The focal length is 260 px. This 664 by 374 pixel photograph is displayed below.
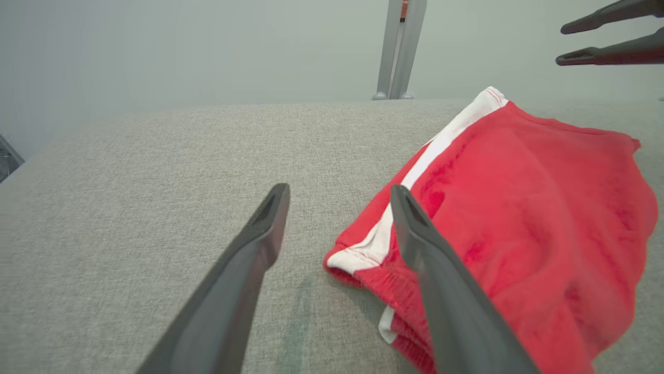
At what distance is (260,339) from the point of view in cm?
12.8

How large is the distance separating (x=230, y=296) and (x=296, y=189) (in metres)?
0.145

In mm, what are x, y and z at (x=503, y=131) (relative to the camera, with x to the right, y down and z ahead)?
(167, -45, 247)

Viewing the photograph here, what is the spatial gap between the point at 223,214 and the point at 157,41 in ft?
1.773

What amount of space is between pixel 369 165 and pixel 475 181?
0.280 ft

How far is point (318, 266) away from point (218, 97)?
589 mm

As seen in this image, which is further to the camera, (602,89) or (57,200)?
(602,89)

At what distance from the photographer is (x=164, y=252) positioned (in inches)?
6.39

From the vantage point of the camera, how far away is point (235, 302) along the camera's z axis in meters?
0.061

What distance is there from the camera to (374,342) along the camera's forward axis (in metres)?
0.129

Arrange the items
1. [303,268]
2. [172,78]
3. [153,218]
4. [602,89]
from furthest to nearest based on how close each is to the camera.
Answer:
[602,89] > [172,78] > [153,218] > [303,268]

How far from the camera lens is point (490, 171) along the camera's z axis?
0.197 metres

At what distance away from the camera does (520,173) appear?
191 millimetres

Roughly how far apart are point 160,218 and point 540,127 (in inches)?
14.39

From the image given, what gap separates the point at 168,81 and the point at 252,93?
19.1 cm

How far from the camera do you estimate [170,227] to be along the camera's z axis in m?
0.177

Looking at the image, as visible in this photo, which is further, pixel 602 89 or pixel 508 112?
pixel 602 89

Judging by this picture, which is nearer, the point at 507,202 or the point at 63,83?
the point at 507,202

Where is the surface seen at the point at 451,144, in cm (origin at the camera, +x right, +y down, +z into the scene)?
(9.8, -2.7, 21.0)

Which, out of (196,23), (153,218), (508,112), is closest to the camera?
(153,218)

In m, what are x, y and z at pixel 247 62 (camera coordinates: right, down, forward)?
(-0.196, -0.261, 0.569)

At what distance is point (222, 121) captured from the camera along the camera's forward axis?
0.298 m

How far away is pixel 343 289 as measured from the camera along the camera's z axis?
14.7 cm
